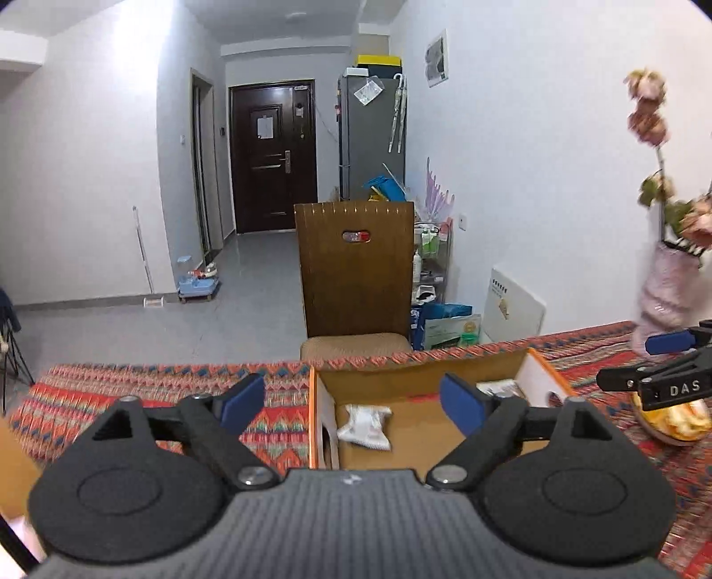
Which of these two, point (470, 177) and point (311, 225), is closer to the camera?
point (311, 225)

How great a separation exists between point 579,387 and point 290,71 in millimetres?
4594

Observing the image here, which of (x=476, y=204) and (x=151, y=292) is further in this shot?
(x=151, y=292)

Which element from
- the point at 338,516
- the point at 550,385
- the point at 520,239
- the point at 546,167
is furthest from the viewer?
the point at 520,239

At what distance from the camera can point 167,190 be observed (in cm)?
226.2

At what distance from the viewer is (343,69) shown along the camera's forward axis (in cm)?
367.5

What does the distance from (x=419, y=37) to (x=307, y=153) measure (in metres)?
2.531

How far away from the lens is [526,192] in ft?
3.702

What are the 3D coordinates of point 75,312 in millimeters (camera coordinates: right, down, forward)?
(-2518, 144, 2225)

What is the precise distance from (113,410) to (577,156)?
3.833 ft

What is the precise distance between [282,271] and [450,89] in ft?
7.024

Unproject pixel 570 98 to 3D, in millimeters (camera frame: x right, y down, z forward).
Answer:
(700, -641, 759)

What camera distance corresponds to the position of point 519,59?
0.949 meters

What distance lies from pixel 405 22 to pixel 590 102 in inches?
90.40

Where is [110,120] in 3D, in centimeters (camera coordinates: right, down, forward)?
(-187.4, -135.9, 176.9)

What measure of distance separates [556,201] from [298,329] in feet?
5.407

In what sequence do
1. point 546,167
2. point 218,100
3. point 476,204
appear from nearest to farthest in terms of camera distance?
point 546,167 < point 476,204 < point 218,100

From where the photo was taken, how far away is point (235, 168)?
4.069 m

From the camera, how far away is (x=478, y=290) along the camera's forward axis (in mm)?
1619

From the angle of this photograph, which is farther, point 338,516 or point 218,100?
point 218,100

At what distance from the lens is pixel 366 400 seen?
450mm

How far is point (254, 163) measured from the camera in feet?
13.438

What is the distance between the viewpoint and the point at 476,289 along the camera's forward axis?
5.396 ft
